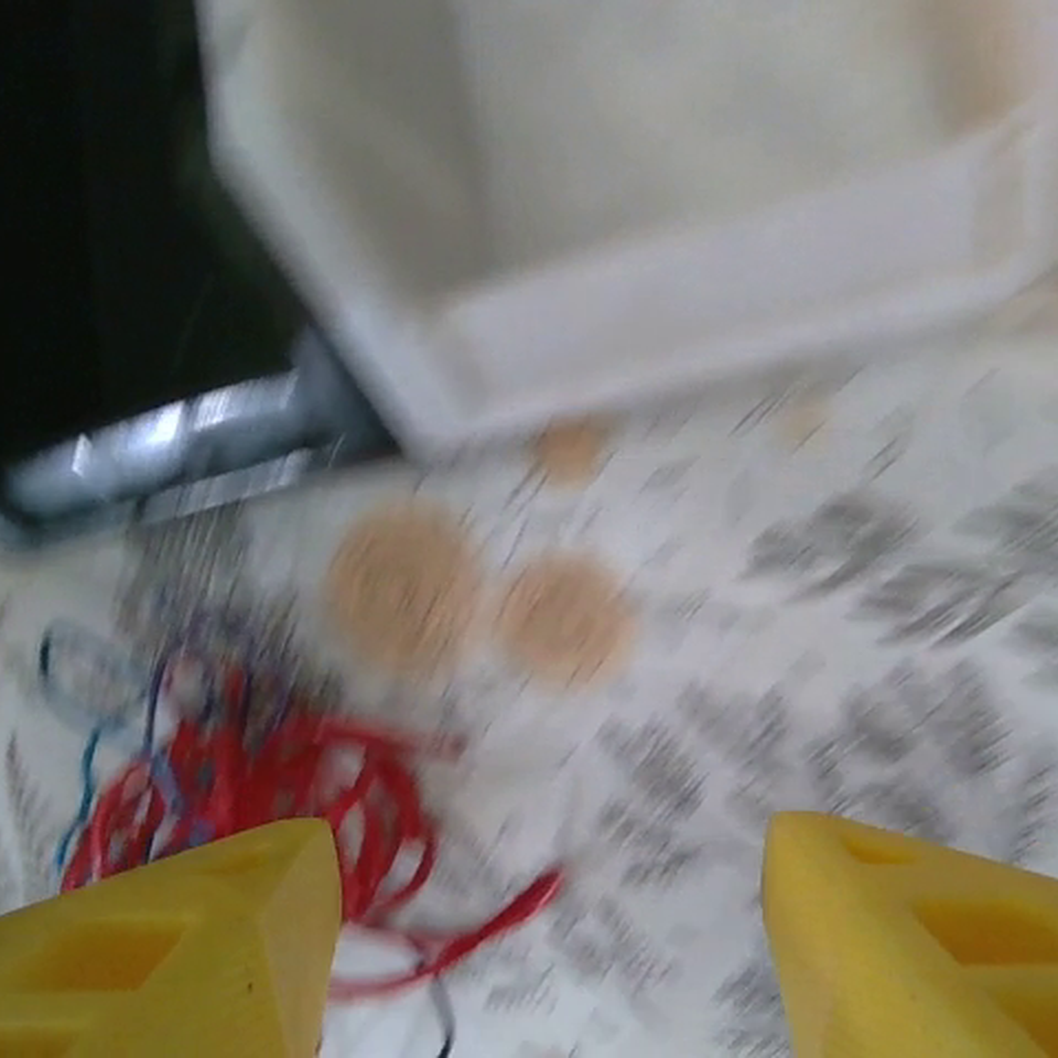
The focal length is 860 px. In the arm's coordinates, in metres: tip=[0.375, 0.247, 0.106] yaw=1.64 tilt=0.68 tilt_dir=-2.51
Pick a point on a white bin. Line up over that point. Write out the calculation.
White bin: pixel (545, 208)
Where the gripper would land: (718, 750)
Gap right in the picture ≈ -0.032 m
Gap up in the picture ≈ 0.118 m
Picture right, in the arm's axes = (cos(yaw), sin(yaw)) = (cos(1.64), sin(1.64)) = (-0.069, 0.998)
Picture up, in the arm's axes = (-sin(yaw), cos(yaw)) = (-0.998, -0.069)
Move = gap right × picture right + gap up × picture up = -0.032 × (-0.069, 0.998) + 0.118 × (-0.998, -0.069) = (-0.116, -0.040) m
Goal = tip + move = (0.375, 0.247) + (-0.116, -0.040) = (0.259, 0.207) m
Length of the move = √((-0.116)² + (-0.040)²) = 0.123 m
Lined up before the move (within 0.02 m)? 0.123 ≥ 0.02, so no
